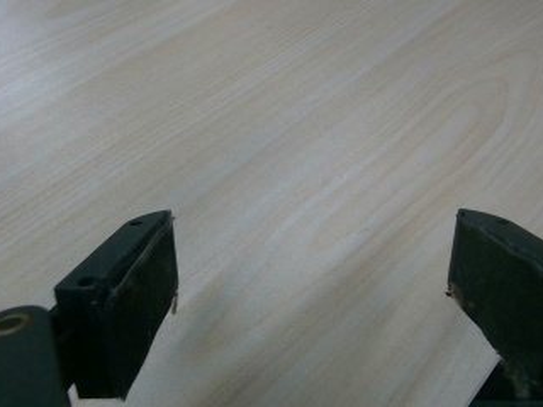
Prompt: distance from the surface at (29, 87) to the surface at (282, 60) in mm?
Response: ~114 mm

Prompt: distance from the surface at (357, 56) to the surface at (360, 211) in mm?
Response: ~85 mm

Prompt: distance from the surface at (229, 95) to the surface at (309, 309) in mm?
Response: ~98 mm

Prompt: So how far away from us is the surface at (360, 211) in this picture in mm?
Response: ~137 mm

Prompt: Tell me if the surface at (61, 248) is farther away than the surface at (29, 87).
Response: no

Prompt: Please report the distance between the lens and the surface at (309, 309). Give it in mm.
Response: ~120 mm

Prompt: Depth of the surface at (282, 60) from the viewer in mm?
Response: ~175 mm

